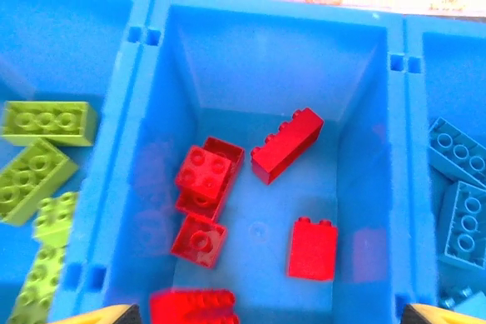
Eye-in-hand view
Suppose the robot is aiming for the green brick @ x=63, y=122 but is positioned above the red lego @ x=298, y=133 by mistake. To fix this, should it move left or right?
left
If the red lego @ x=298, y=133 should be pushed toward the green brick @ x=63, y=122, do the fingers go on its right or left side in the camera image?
right
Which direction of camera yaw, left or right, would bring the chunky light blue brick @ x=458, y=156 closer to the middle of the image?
right
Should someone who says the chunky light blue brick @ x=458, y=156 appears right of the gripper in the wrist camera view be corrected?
no
